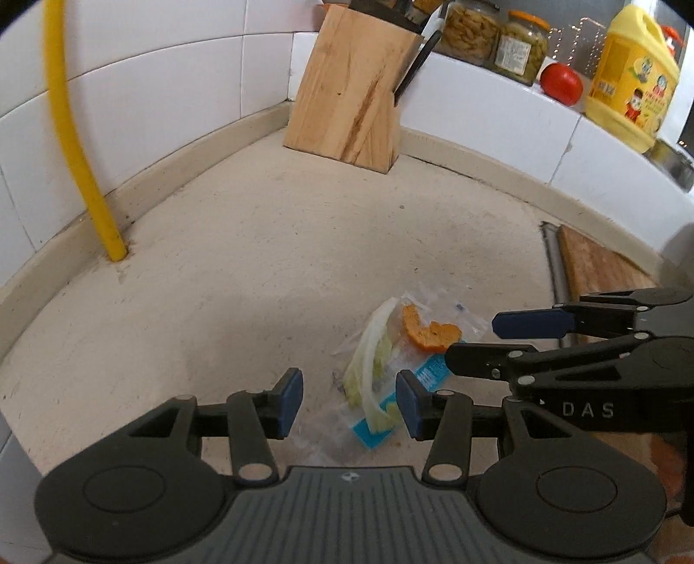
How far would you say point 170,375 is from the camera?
0.599ft

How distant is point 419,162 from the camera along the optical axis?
43.7 cm

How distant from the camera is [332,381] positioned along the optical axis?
0.658 ft

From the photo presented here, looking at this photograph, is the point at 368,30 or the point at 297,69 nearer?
the point at 368,30

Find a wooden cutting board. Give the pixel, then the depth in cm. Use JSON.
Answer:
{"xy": [607, 264], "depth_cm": 31.6}

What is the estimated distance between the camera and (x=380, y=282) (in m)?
0.264

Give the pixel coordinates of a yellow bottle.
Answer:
[631,75]

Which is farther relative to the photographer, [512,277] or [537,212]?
[537,212]

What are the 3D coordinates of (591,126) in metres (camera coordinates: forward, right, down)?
(0.311, 0.339, -0.245)

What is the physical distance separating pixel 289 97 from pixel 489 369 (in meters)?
0.513

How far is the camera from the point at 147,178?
0.882 ft

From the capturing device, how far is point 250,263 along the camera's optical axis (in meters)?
0.256

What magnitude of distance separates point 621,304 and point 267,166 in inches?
15.14

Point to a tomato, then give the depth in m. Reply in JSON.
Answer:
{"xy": [561, 82], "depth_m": 0.303}

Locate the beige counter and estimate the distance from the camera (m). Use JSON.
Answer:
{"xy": [269, 242], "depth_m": 0.277}

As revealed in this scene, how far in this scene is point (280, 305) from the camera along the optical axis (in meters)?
0.234

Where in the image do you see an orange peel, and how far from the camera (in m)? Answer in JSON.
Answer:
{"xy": [427, 329], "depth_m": 0.222}

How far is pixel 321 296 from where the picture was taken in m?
0.245

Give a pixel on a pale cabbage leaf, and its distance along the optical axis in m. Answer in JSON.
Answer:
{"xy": [369, 360], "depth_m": 0.190}

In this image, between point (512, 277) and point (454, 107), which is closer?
point (512, 277)

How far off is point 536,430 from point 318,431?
0.131m

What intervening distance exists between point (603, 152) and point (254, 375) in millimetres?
516

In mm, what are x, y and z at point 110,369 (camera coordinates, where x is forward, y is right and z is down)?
(174, -163, 47)
